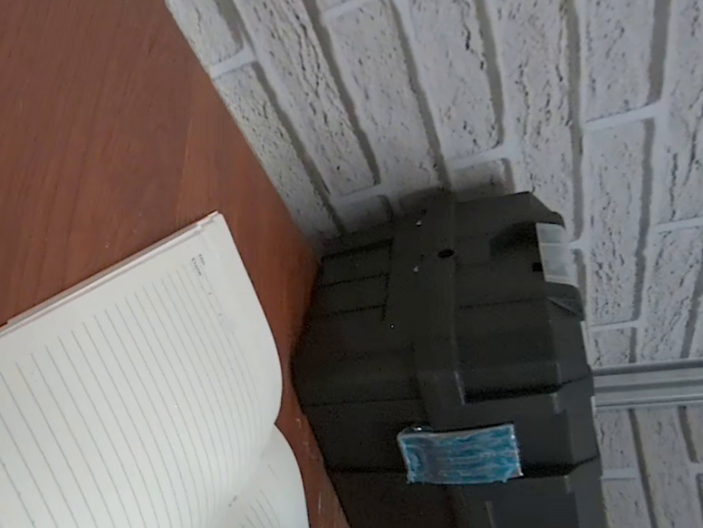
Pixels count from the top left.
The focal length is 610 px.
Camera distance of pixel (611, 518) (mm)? 800 millimetres
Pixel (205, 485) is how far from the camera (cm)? 29.6 centimetres
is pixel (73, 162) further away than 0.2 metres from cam yep
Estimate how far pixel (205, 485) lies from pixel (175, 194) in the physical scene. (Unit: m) 0.148 metres
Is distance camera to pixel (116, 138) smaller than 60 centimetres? yep
